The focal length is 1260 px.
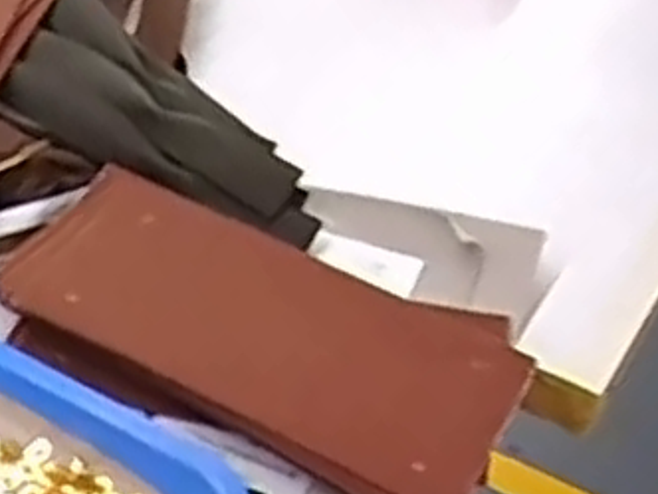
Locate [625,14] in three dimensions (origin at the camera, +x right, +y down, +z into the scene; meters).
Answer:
(0.253, -0.200, 1.093)

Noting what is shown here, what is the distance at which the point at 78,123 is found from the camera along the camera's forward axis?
2.422 feet

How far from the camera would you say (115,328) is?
0.637 meters

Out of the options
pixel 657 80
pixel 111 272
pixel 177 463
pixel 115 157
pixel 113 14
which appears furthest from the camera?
pixel 657 80

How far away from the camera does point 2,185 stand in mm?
721

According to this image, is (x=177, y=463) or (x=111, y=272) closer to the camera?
(x=177, y=463)

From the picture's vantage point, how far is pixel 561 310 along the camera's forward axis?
1.358 meters

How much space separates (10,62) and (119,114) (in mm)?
76

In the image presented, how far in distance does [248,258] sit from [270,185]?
2.46 inches

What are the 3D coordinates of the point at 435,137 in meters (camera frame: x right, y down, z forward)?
(0.104, -0.108, 1.253)

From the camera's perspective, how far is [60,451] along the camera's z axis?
0.579 m

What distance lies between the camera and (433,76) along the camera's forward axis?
47.42 inches

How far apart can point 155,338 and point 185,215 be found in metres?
0.093

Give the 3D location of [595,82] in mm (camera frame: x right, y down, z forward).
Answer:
(240, -150, 1154)

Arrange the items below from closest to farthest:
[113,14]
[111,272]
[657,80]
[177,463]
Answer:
[177,463], [111,272], [113,14], [657,80]

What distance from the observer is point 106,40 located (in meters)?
0.788

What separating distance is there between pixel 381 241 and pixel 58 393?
0.233 metres

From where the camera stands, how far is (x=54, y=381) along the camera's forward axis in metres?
0.584

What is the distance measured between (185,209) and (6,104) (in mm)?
135

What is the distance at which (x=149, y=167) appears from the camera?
73.5cm

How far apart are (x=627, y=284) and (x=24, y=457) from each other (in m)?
0.863

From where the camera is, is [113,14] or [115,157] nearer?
[115,157]
